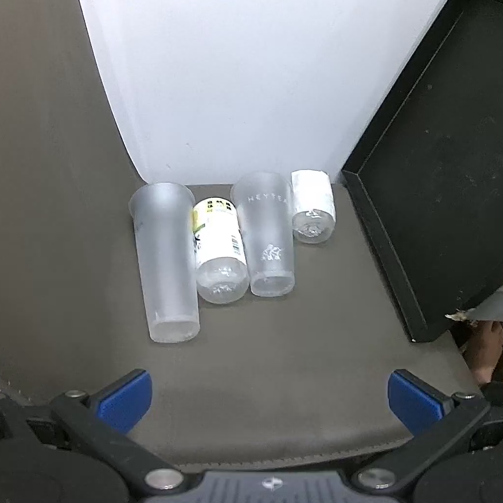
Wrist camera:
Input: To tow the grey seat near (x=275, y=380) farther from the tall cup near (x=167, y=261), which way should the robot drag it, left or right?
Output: Right.
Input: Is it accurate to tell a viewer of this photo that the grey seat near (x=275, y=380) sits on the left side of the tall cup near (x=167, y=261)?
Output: No.
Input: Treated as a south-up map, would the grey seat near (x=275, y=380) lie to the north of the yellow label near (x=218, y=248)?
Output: Yes.
